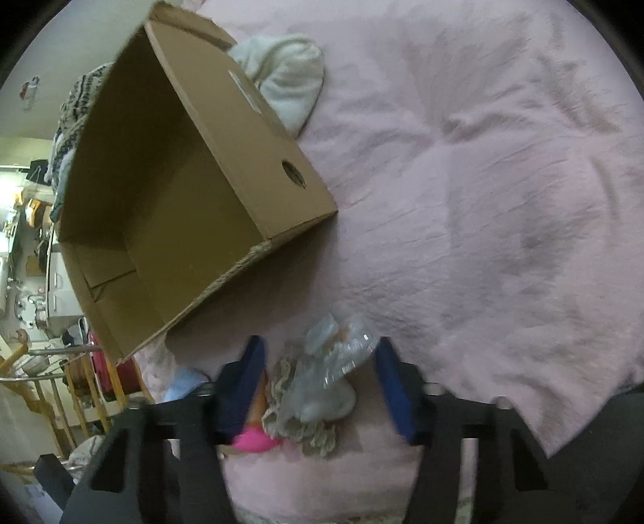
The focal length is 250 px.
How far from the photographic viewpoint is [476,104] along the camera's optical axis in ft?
0.352

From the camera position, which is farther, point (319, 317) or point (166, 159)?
point (166, 159)

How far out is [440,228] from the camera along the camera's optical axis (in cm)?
11.8

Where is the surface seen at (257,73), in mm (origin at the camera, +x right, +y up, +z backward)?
(-52, 172, -149)

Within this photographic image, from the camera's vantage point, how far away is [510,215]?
0.096m

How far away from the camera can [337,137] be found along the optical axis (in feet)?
0.523

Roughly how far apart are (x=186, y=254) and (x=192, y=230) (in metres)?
0.028

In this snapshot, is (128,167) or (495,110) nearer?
(495,110)

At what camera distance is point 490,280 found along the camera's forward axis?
0.341 feet

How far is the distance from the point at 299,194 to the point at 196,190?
0.145 meters

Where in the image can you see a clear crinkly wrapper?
(338, 363)

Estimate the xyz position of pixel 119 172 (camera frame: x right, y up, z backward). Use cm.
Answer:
(-20.9, 11.1, -17.6)

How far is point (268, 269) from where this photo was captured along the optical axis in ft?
0.599

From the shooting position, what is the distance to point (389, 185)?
0.472ft

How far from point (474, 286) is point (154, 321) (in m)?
0.339

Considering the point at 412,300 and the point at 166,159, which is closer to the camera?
the point at 412,300

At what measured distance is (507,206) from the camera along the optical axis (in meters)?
0.097

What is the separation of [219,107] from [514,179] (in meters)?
0.146
